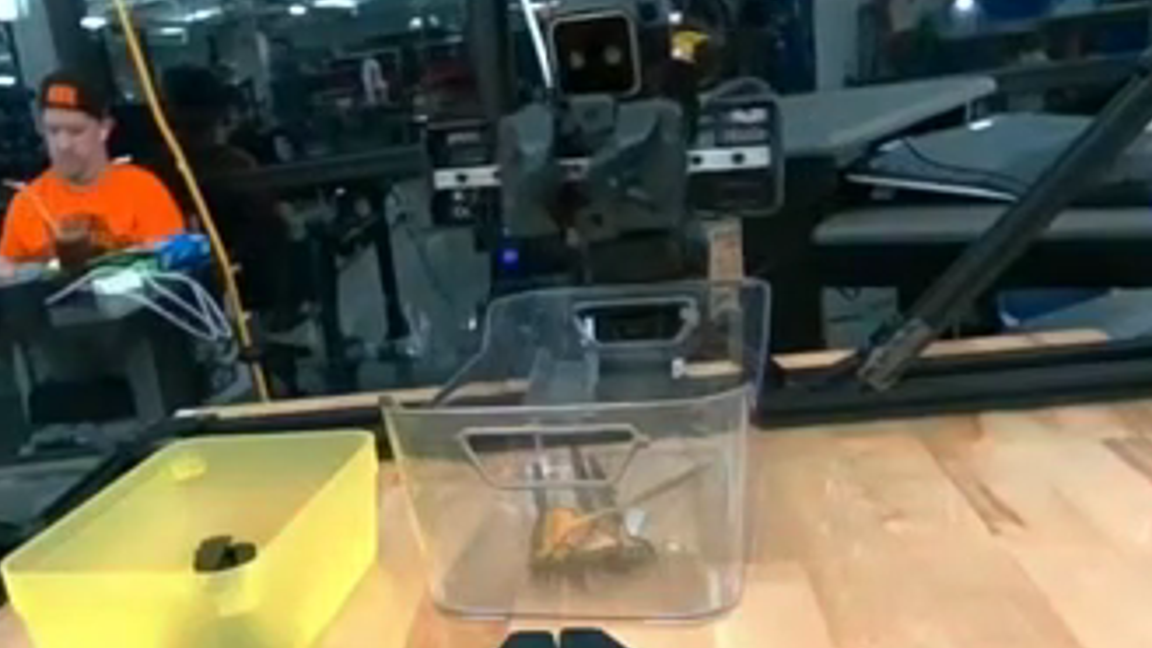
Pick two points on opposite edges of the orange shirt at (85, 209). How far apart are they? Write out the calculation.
Real size ≈ 39.3 cm
Edges: (6, 222), (169, 197)
Size in the image = √((169 - 6)² + (222 - 197)²) = 165 px
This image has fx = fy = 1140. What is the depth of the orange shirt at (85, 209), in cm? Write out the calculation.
Depth = focal length · real size / size in the image = 1140 · 39.3 / 165 = 271.5 cm
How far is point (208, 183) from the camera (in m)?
3.488
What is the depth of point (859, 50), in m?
1.215
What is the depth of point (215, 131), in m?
3.518
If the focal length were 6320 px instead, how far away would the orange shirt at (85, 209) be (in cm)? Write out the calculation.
Depth = focal length · real size / size in the image = 6320 · 39.3 / 165 = 1505.3 cm
